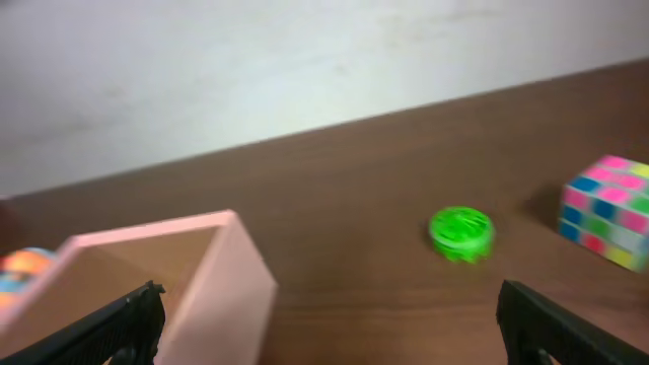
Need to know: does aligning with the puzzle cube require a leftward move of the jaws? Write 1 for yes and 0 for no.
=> 0
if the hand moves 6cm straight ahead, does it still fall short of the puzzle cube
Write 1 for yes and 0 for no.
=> 1
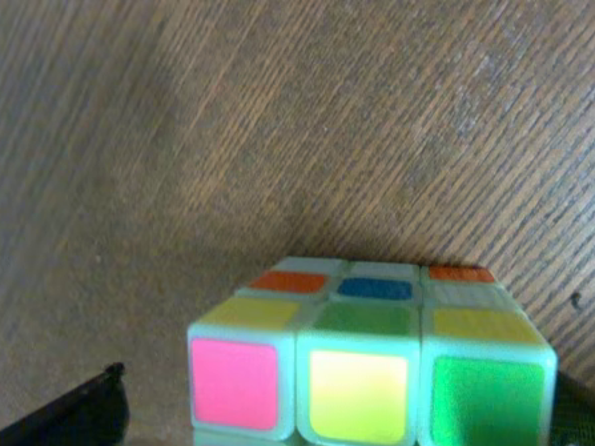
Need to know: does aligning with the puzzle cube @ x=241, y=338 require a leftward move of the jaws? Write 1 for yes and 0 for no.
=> 1
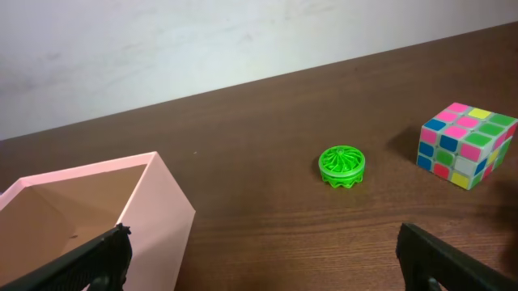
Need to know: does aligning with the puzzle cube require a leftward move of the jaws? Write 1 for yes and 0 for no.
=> 0
